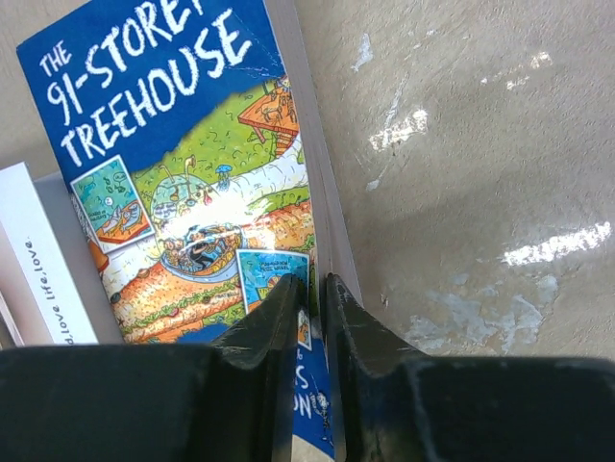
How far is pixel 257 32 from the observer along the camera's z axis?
136mm

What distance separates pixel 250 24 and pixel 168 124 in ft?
0.171

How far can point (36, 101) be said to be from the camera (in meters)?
0.175

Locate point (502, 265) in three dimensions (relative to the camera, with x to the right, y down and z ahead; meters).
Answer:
(0.073, 0.011, 0.148)

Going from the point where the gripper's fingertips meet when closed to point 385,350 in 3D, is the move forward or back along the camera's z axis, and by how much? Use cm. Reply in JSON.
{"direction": "back", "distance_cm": 7.3}

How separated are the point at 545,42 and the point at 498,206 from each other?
0.185ft

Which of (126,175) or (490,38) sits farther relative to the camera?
(126,175)

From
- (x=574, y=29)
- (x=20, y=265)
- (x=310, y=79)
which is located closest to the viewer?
(x=574, y=29)

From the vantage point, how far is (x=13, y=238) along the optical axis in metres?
0.182

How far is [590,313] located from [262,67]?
0.505 feet

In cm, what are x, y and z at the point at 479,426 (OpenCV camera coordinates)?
(1.3, 1.5, 3.0)

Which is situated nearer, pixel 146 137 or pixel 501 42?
pixel 501 42

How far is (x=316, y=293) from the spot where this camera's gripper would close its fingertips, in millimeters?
7

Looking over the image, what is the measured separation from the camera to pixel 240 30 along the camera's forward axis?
13.8cm

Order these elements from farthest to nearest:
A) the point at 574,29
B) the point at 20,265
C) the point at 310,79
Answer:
the point at 20,265 > the point at 310,79 > the point at 574,29

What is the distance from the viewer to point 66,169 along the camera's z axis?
0.590 feet

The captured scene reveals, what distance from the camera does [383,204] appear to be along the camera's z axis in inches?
6.17

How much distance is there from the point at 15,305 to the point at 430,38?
234 mm

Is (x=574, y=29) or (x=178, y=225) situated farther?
(x=178, y=225)

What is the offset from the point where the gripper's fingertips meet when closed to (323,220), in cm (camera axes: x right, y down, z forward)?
(0.5, -2.4, 0.0)

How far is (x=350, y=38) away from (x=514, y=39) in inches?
2.26

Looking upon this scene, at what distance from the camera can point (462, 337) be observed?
6.36 inches

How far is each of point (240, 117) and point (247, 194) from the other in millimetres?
30

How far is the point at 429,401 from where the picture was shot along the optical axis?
3.1 centimetres

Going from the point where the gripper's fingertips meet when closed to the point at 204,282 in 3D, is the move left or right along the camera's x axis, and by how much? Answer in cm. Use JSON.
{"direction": "left", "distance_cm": 4.8}

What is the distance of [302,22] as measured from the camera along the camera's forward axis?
0.483 feet

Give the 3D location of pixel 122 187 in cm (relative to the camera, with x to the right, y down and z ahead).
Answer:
(-8.8, -2.3, 17.1)
